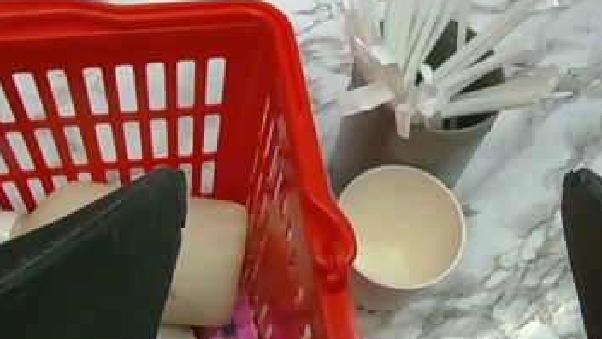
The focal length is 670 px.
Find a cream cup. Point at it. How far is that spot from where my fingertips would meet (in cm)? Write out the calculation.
Where the fingertips would meet: at (370, 183), depth ≈ 14.9 cm
Cream cup: at (407, 223), depth ≈ 49.2 cm
Forward = object depth − fingertip depth = 49.2 − 14.9 = 34.3 cm
Right of the fingertips ≈ 1.2 cm
Down from the fingertips ≈ 7.2 cm
Straight-line distance = √(forward² + right² + down²) = √(34.3² + 1.2² + 7.2²) = 35.1 cm
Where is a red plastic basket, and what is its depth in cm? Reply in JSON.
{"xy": [2, 100], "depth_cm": 36.2}
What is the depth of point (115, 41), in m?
0.338
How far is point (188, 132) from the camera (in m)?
0.431
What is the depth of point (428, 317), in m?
0.528
